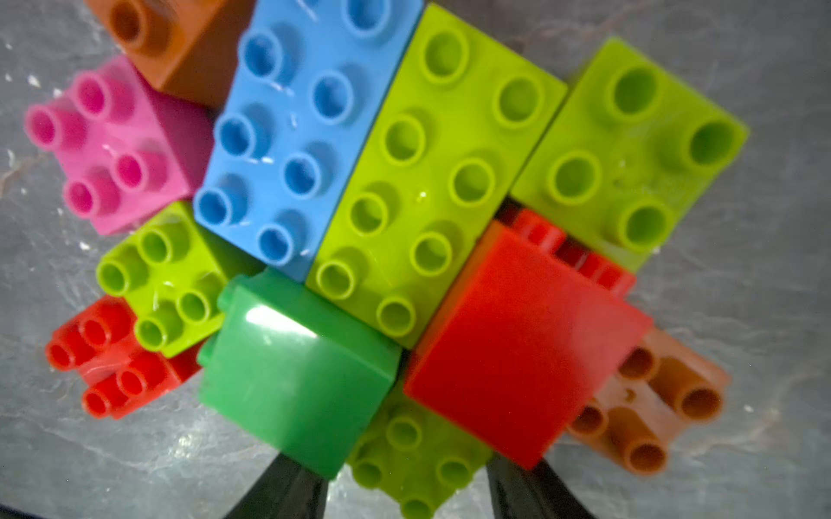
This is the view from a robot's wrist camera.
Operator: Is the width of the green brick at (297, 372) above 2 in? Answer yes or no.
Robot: no
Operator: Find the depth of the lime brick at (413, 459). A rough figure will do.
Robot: ~7 cm
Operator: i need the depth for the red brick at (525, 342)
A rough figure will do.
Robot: ~6 cm
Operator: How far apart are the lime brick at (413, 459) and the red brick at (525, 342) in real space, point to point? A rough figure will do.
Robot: ~4 cm
